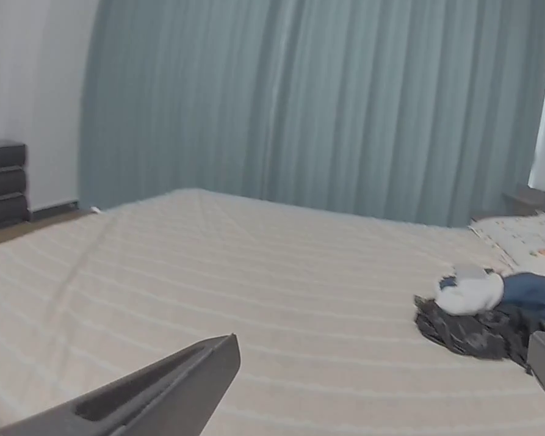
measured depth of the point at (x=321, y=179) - 1.94m
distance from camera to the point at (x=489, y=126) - 1.53m
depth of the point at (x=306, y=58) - 1.80m
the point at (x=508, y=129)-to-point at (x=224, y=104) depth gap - 0.53m
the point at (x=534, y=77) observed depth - 1.36m
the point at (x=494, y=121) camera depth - 1.52m
